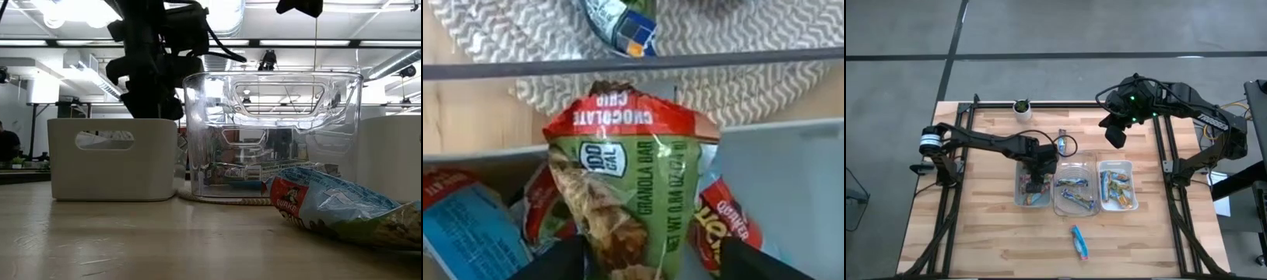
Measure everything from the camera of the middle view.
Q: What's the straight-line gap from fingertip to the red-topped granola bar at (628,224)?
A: about 2.2 centimeters
